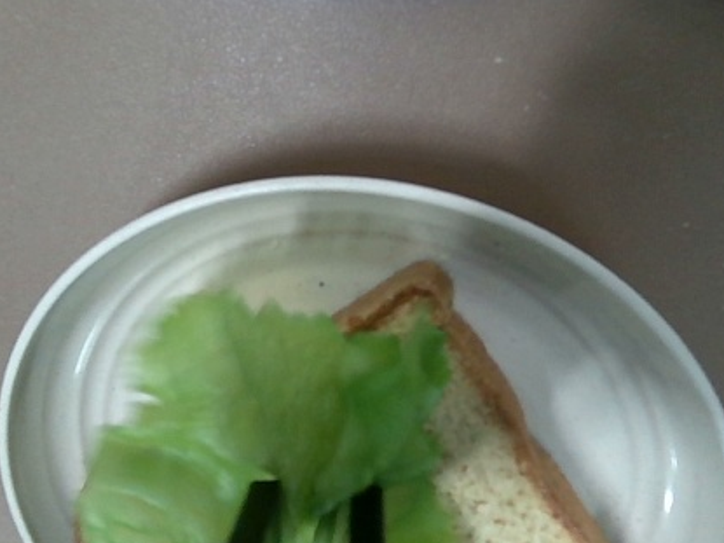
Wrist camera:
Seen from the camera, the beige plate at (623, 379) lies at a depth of 6.8 in.
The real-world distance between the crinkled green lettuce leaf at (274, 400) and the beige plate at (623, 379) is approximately 3.5 in.
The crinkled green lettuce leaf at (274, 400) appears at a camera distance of 6.2 in.
